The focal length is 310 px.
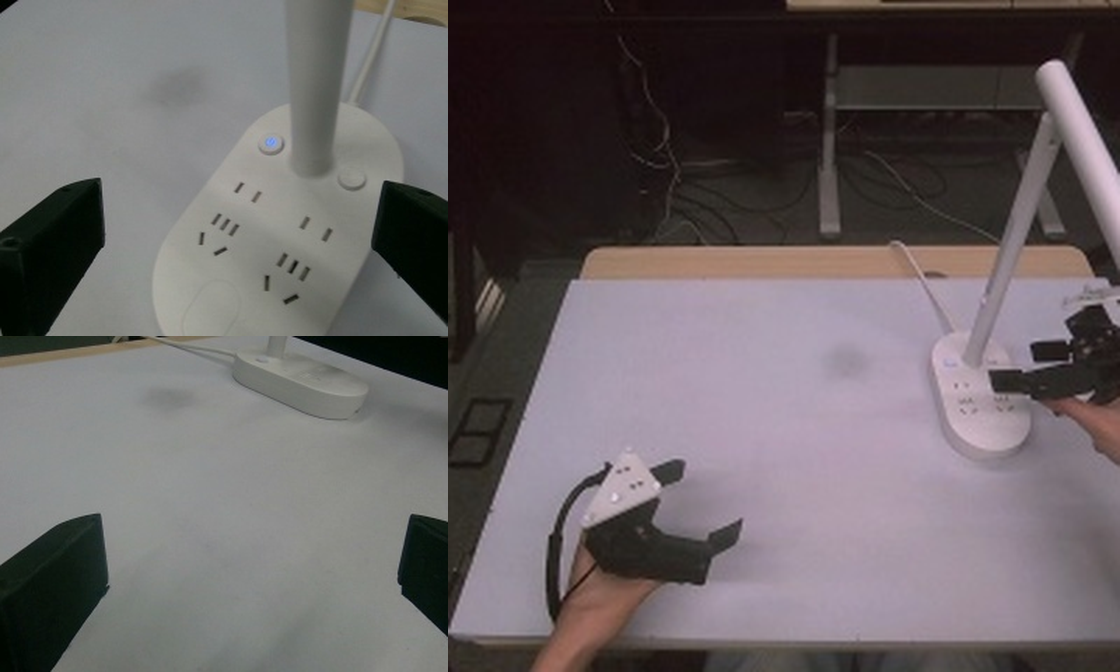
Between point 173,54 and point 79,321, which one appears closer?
point 79,321

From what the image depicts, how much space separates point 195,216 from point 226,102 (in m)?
0.119

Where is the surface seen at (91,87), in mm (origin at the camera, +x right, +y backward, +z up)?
(-143, -320, 87)

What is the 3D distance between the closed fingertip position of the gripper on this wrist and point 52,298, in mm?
66

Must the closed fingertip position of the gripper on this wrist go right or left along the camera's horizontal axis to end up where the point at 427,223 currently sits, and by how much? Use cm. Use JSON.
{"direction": "right", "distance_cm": 4.9}

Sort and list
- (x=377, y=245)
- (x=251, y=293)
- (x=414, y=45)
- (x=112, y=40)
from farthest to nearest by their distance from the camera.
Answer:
(x=112, y=40)
(x=414, y=45)
(x=251, y=293)
(x=377, y=245)

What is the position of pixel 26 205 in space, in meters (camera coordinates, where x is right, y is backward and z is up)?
(-0.175, -0.258, -0.033)

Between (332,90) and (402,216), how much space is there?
59mm

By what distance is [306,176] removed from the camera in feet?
0.590

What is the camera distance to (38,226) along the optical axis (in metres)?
0.064

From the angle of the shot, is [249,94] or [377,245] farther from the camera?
[249,94]

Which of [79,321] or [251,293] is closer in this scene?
[251,293]

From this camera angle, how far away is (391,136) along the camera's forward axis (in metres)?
0.185

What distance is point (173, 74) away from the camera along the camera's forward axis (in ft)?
0.983

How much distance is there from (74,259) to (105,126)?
23.1 cm

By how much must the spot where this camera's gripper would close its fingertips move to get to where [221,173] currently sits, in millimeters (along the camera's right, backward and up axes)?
(-4, -84, 3)

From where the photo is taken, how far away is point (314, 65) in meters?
0.113

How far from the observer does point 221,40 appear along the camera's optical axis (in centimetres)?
30.9

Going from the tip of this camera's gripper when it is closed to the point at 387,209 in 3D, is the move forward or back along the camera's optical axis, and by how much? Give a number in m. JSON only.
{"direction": "back", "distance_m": 0.020}

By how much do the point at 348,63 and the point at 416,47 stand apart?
0.172ft

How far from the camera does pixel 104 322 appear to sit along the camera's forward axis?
0.193 metres

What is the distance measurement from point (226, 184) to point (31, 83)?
0.305 m

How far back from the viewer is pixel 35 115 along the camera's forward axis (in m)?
0.319

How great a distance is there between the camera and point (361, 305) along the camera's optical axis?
16.7 centimetres

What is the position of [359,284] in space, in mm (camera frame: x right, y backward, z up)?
(74, -172, -65)

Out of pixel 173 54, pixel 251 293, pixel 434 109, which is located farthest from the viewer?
pixel 173 54

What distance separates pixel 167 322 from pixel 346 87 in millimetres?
211
